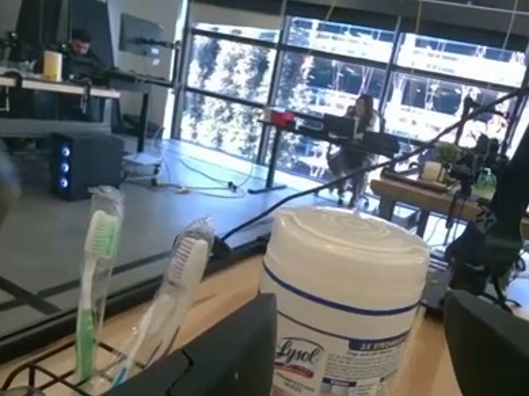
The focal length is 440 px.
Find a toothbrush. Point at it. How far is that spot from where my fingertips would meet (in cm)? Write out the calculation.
Where the fingertips would meet: at (366, 300), depth ≈ 11.0 cm
Toothbrush: at (101, 242), depth ≈ 28.8 cm
Ahead = object depth - fingertip depth = 28.8 - 11.0 = 17.8 cm
Right of the fingertips ≈ -15.8 cm
Down from the fingertips ≈ -0.7 cm
Distance = √(ahead² + right² + down²) = √(17.8² + (-15.8)² + (-0.7)²) = 23.8 cm
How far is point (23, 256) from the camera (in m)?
2.459
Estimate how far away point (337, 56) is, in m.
4.944
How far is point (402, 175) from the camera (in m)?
2.319
